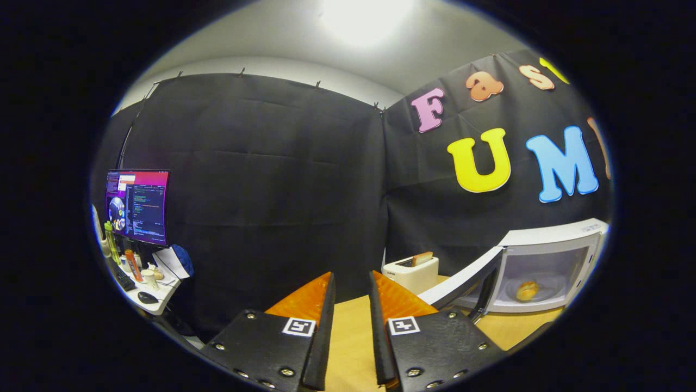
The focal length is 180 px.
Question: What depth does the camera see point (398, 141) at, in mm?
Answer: 1057 millimeters

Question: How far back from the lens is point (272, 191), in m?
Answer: 0.767 meters

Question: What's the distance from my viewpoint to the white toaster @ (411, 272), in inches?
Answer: 17.9 inches

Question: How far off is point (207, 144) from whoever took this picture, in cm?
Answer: 59.1 centimeters

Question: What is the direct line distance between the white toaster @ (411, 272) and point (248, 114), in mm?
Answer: 1068 millimeters

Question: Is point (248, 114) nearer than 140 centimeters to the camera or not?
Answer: yes

